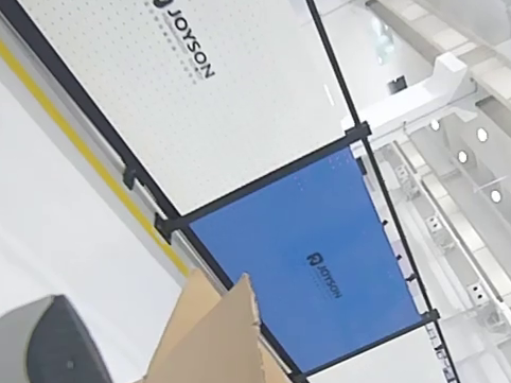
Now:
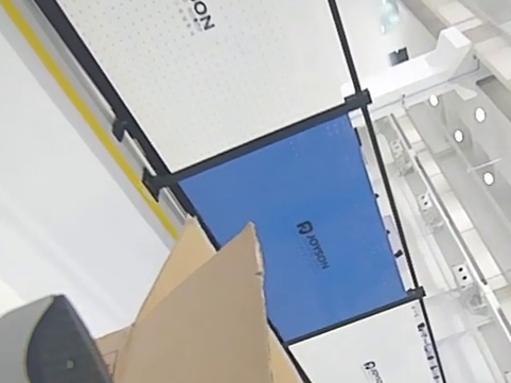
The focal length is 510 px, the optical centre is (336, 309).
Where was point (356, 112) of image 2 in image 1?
[357, 144]
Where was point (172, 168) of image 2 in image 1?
[182, 211]
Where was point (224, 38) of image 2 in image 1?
[224, 84]
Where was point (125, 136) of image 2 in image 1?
[136, 184]
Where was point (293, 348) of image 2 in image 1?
[311, 379]
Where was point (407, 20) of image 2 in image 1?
[403, 50]
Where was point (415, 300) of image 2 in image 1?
[430, 323]
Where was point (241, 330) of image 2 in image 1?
[247, 378]
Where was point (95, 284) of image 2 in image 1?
[113, 330]
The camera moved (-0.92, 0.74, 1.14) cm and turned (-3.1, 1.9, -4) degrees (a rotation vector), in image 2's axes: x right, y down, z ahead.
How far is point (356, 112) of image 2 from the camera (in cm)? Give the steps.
Match in image 1: (357, 144)
Lens distortion: small
Corrected for the turn = (357, 144) rotated by (3.1, -1.9, 4) degrees = (353, 115)
Parallax in x = 353 - 356 = -3 px, too small to triangulate
Depth by eye ~ 242.2 cm
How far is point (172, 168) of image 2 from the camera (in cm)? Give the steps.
Match in image 1: (182, 211)
Lens distortion: small
Corrected for the turn = (182, 211) rotated by (3.1, -1.9, 4) degrees = (170, 169)
Parallax in x = 170 - 172 = -2 px, too small to triangulate
Depth by eye ~ 244.1 cm
